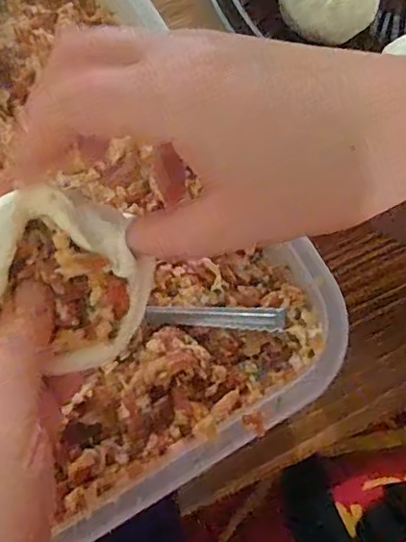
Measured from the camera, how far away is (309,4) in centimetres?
33.8

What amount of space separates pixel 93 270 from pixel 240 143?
71mm

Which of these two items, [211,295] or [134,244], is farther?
[211,295]

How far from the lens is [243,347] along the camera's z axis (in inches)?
11.84

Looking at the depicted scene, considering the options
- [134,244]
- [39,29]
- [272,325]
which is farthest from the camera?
[39,29]

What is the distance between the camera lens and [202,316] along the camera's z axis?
297 mm

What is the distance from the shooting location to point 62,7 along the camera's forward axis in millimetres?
347

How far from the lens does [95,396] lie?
0.980ft

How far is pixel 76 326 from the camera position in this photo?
21.2cm

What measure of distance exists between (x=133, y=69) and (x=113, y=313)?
9.0 cm

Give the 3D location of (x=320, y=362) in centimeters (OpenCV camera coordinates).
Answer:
(5.5, 4.2, 26.6)

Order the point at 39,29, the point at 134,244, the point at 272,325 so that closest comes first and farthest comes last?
the point at 134,244 < the point at 272,325 < the point at 39,29

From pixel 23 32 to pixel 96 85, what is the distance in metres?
0.230

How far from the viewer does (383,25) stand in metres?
0.382

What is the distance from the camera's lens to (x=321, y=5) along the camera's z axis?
1.108ft

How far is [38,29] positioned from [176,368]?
0.230m

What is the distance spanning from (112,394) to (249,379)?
2.82 inches

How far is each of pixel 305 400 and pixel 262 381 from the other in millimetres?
32

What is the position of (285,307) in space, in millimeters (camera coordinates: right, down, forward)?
(42, 18, 289)

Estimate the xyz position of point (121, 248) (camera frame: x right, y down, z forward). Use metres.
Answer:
(-0.029, -0.008, 0.200)

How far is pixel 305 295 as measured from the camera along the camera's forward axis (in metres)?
0.287
